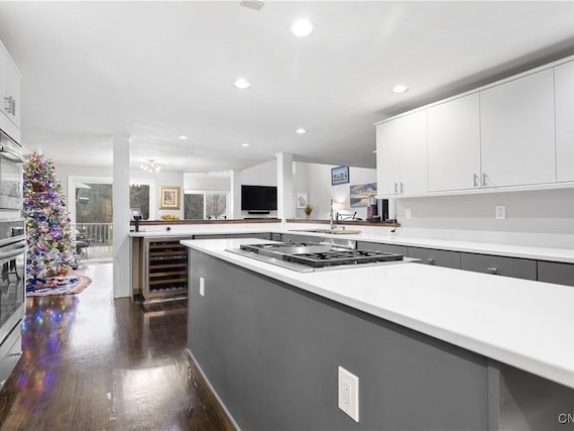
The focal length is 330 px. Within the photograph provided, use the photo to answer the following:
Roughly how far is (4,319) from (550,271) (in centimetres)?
334

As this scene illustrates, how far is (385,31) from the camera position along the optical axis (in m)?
2.13

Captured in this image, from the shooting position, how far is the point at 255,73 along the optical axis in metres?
2.72

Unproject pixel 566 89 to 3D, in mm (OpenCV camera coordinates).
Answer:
(1861, -841, 2275)

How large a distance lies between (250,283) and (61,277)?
5417 millimetres

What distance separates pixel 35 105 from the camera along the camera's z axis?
345 cm

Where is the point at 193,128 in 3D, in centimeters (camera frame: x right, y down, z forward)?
(-127, -117, 443)

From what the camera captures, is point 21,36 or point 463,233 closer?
point 21,36

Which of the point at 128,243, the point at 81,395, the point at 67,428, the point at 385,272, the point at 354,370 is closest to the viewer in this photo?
the point at 354,370

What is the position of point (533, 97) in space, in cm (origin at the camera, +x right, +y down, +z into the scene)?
(176, -85, 244)

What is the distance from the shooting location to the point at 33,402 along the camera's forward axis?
1929 mm

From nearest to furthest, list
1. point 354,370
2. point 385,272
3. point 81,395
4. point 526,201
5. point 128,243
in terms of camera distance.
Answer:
point 354,370
point 385,272
point 81,395
point 526,201
point 128,243

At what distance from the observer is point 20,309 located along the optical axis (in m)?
2.37

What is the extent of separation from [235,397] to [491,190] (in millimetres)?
2454

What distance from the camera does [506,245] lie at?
2749 mm

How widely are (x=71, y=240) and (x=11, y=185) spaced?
4.59 m

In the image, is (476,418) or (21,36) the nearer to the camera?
(476,418)

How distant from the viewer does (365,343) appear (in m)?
0.93

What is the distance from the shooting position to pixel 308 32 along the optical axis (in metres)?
2.11

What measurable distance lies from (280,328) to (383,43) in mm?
1993

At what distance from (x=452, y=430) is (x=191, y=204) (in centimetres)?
917

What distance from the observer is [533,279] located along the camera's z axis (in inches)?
83.8
